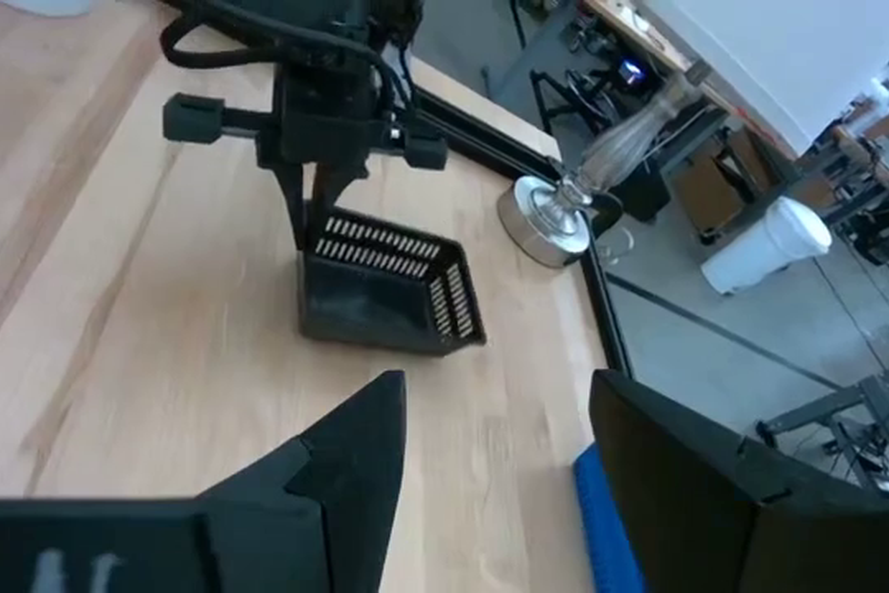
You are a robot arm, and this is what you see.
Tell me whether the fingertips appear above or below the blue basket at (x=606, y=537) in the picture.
Above
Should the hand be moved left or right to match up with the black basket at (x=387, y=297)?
Left
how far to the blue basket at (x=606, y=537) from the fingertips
Approx. 38.3 centimetres
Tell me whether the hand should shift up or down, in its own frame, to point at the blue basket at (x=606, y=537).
Down
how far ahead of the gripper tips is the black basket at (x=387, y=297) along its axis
Approx. 35.5 centimetres
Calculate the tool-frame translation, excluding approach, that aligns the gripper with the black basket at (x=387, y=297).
6.4 centimetres left, then 11.2 centimetres down
